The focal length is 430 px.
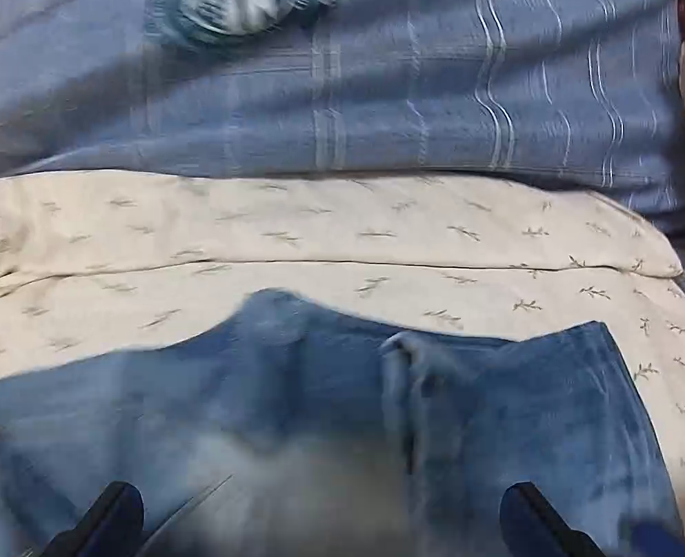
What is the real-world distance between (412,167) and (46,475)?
0.346 meters

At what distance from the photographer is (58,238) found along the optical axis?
0.295 m

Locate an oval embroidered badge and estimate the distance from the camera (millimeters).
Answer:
[238,11], 288 millimeters

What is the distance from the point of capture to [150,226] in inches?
12.21

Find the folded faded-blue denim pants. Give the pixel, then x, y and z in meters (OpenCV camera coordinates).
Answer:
(293, 477), at (-0.020, 0.083, 0.163)

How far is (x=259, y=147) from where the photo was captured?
33.2 cm

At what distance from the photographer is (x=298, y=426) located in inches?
7.29

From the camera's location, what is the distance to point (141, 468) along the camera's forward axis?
14.3 centimetres

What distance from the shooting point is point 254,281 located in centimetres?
28.3

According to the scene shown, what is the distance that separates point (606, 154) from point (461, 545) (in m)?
0.424

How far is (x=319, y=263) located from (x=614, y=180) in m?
0.369

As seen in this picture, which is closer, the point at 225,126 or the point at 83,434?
the point at 83,434

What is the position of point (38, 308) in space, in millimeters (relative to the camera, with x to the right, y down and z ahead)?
(-225, 11, 256)

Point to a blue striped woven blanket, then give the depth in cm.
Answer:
(390, 97), 35.6 cm

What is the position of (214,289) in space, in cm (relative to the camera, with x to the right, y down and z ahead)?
(-8.6, 0.6, 27.6)

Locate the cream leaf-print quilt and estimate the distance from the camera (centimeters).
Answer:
(390,277), 29.8 centimeters

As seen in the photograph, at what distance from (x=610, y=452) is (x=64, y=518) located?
0.270 meters

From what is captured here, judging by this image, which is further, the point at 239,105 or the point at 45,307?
the point at 239,105

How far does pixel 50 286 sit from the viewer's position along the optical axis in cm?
27.3

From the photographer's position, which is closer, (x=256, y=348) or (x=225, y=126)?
(x=256, y=348)

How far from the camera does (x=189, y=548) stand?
5.16 inches
